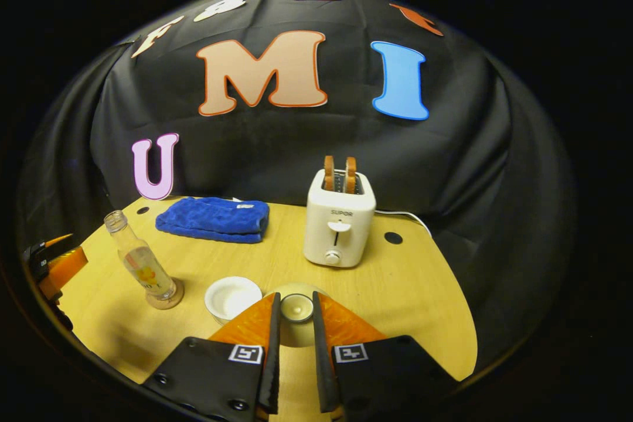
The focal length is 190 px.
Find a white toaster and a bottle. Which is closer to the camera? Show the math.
White toaster: at (337, 210), depth ≈ 30.5 cm
Bottle: at (163, 288), depth ≈ 24.9 cm
Comparison: 24.9 < 30.5
Answer: bottle
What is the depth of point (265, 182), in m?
0.596
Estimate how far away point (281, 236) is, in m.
0.480
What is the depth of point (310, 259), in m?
0.386
